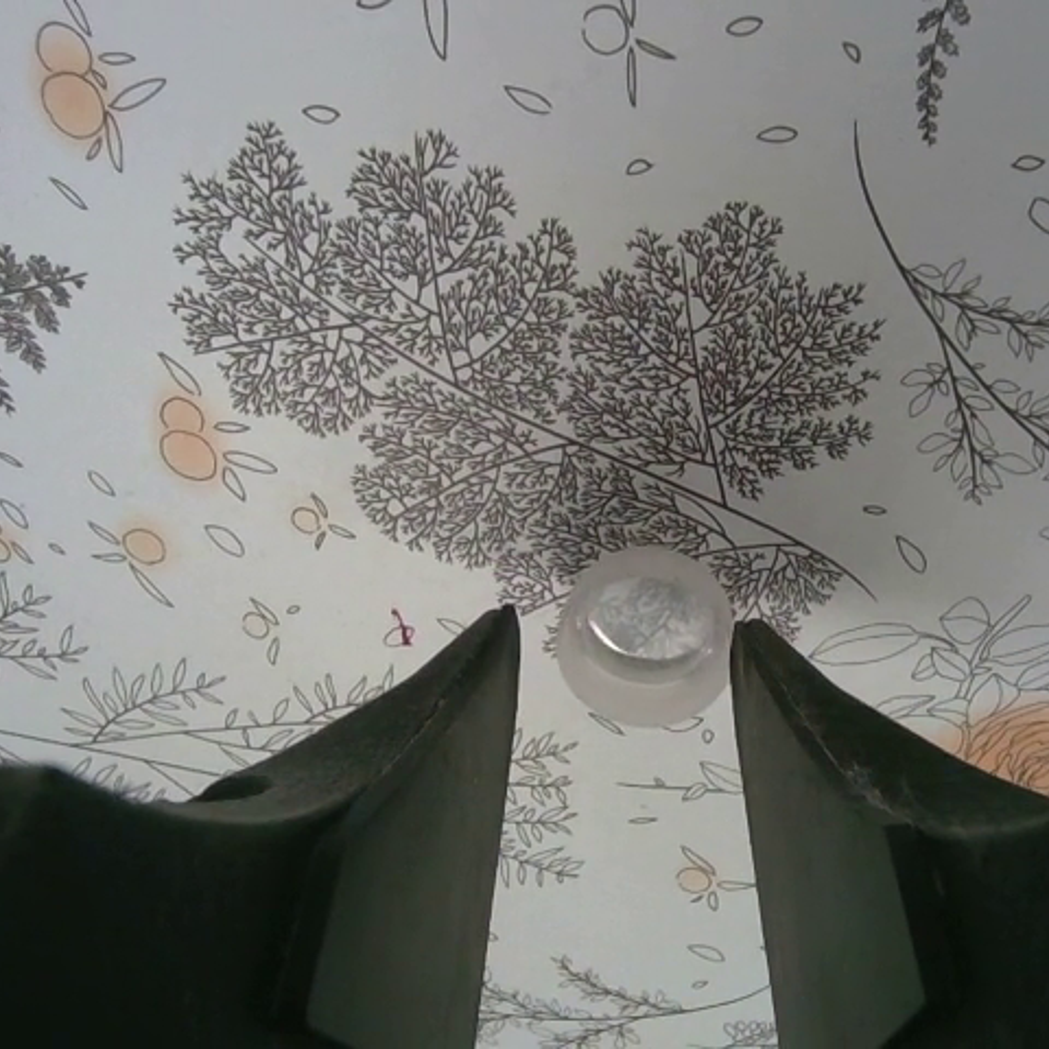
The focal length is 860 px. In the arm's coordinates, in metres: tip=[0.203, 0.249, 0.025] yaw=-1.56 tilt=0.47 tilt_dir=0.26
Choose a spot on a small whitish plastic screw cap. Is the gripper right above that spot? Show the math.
Small whitish plastic screw cap: at (645, 617)
Going straight down, the gripper lands at: (633, 594)
Error right in the picture ≈ 0.003 m
Error up in the picture ≈ -0.004 m
Picture right, in the arm's axes = (cos(yaw), sin(yaw)) = (cos(-1.56), sin(-1.56)) = (0.011, -1.000)
Picture up, in the arm's axes = (-sin(yaw), cos(yaw)) = (1.000, 0.011)
Move = error right × picture right + error up × picture up = 0.003 × (0.011, -1.000) + (-0.004) × (1.000, 0.011) = (-0.004, -0.003) m
Target = tip + move = (0.203, 0.249) + (-0.004, -0.003) = (0.199, 0.246) m
Distance to move = √((-0.004)² + (-0.003)²) = 0.005 m
Lined up (within 0.02 m)? 0.005 < 0.02, so yes
